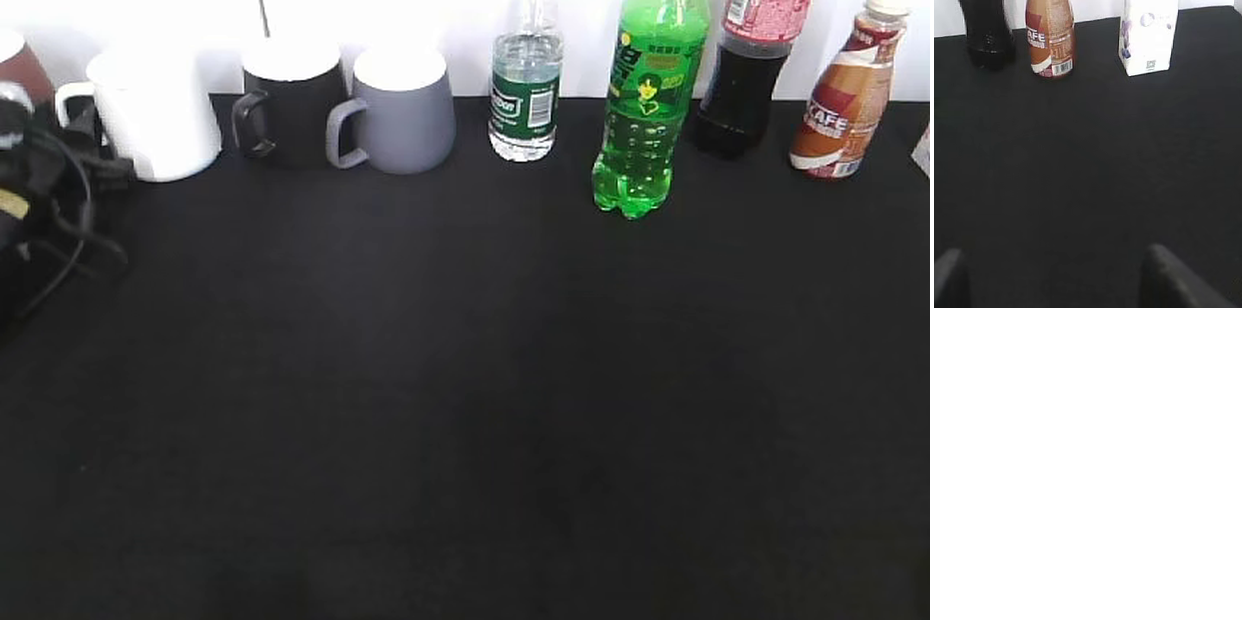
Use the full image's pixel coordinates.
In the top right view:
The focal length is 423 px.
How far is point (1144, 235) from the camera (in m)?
0.35
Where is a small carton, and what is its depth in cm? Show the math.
Position in the image: (1147, 35)
Edges: (1118, 36), (1173, 39)
Apparent size = √((1173 − 1118)² + (39 − 36)²) = 55 px
Actual size ≈ 6.0 cm
Distance = focal length × actual size ÷ apparent size = 423 × 6.0 ÷ 55 = 46.1 cm
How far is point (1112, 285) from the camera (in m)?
0.33
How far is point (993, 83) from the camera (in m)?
0.51
